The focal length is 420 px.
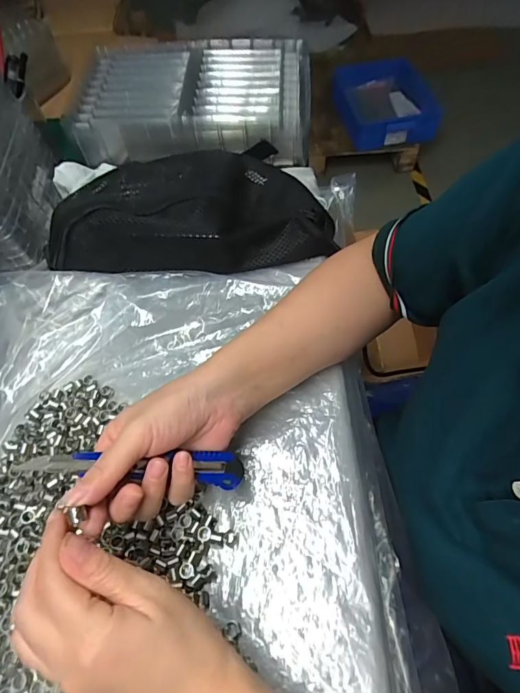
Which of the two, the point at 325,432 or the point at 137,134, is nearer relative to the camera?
the point at 325,432

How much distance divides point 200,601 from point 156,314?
9.69 inches

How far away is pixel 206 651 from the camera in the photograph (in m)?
0.22

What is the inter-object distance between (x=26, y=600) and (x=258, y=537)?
0.508 feet

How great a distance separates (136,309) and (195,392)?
0.533 feet

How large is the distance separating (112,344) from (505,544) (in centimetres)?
34.6

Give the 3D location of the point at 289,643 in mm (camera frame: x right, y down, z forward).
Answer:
(20, 196, 279)

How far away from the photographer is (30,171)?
0.45 meters

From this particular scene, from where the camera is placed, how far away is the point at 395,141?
1.42 meters

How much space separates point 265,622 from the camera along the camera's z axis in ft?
0.94

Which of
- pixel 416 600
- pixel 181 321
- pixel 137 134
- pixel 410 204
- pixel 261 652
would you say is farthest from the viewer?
pixel 410 204

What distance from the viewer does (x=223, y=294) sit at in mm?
412

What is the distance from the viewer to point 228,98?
495 millimetres

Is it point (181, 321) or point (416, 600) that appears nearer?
point (416, 600)

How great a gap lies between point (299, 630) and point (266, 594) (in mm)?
30

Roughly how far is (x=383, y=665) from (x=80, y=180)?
530mm

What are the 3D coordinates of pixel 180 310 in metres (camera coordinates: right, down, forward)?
(-0.077, -0.035, 0.414)

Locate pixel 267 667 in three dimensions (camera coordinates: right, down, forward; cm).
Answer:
(0.5, 20.9, 27.6)

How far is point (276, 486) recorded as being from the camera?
33.2 centimetres

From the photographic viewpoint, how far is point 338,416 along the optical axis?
0.35m

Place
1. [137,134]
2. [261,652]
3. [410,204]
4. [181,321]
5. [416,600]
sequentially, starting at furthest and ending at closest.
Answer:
[410,204]
[137,134]
[181,321]
[416,600]
[261,652]

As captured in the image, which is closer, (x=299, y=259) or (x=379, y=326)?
(x=379, y=326)

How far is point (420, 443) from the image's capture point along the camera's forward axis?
293mm
